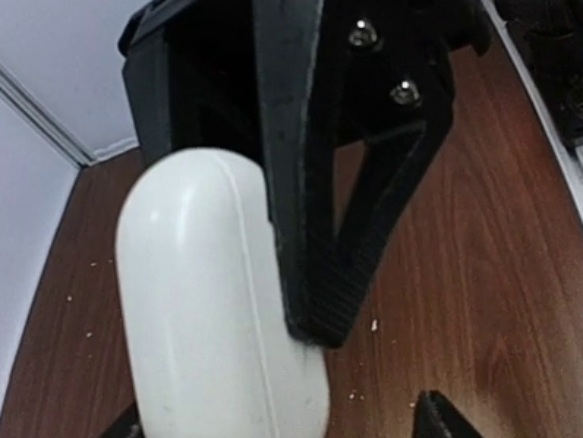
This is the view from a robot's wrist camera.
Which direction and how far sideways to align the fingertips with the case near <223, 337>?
Should be 11 millimeters to the left.
